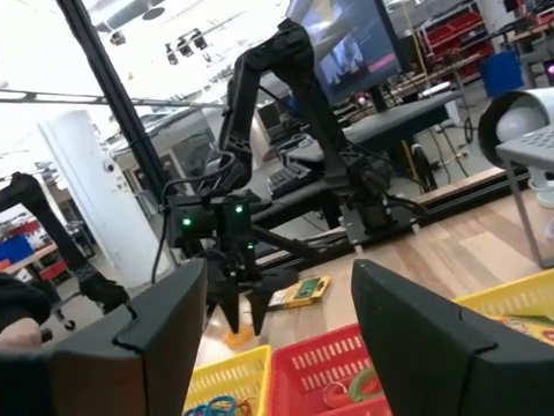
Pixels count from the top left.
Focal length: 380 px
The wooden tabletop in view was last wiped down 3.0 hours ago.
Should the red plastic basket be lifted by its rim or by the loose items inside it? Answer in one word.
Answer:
Rim
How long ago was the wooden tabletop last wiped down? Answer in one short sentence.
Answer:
It was last wiped down 3.0 hours ago.
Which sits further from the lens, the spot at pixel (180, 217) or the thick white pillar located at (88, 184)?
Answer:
Out of the thick white pillar located at (88, 184) and the spot at pixel (180, 217), the one further from the camera is the thick white pillar located at (88, 184).
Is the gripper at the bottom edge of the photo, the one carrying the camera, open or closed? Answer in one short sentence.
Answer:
The gripper is open, with a gap between its two dark fingers.
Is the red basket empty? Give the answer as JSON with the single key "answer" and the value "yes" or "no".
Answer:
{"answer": "no"}
